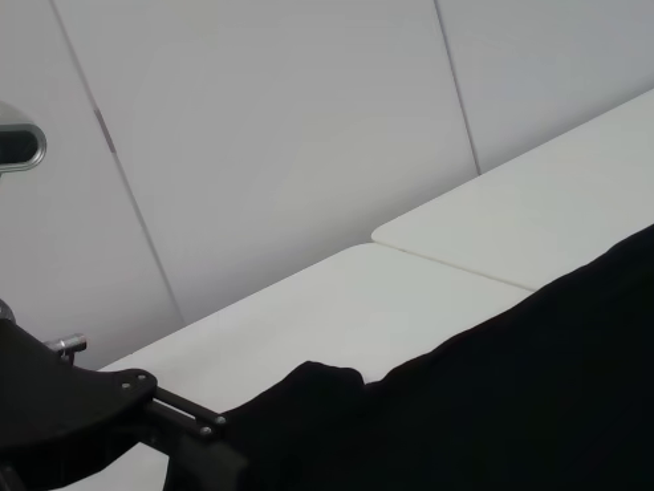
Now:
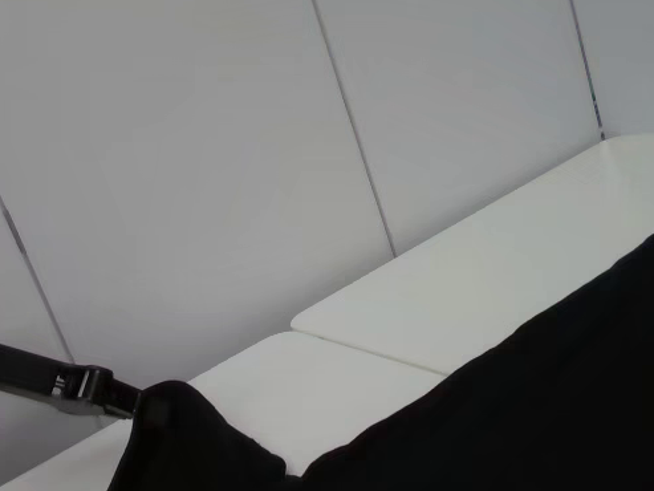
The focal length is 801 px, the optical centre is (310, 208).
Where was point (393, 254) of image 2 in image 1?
[477, 171]
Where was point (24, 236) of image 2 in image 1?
[115, 136]
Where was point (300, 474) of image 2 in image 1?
[379, 379]
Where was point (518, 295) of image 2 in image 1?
[611, 215]
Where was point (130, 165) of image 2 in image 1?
[218, 69]
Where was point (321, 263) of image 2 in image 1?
[404, 177]
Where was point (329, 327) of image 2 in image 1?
[411, 240]
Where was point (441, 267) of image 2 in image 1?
[528, 185]
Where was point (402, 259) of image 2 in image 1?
[487, 177]
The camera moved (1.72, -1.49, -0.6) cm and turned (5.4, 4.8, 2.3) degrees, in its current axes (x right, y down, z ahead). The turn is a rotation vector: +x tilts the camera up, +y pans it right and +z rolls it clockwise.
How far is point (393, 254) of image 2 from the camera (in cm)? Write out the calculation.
Match in image 1: (477, 171)
Lens distortion: small
With the camera's turn undone = (477, 171) rotated by (-5.4, -4.8, -2.3) degrees = (408, 241)
Disparity in x = 408 - 393 = 15 px
Pixels from centre = 408 - 310 = 98 px
Depth = (focal length * move right - pixels from centre * move ahead) / disparity = (801 * 1.72 - 98 * (-0.6)) / 15 = (1377.72 - (-58.8)) / 15 = 1436.52 / 15 = 95.8 cm
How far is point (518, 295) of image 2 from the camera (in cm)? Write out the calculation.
Match in image 1: (611, 215)
Lens distortion: small
With the camera's turn undone = (611, 215) rotated by (-5.4, -4.8, -2.3) degrees = (539, 279)
Disparity in x = 539 - 518 = 21 px
Pixels from centre = 539 - 310 = 229 px
Depth = (focal length * move right - pixels from centre * move ahead) / disparity = (801 * 1.72 - 229 * (-0.6)) / 21 = (1377.72 - (-137.4)) / 21 = 1515.12 / 21 = 72.1 cm
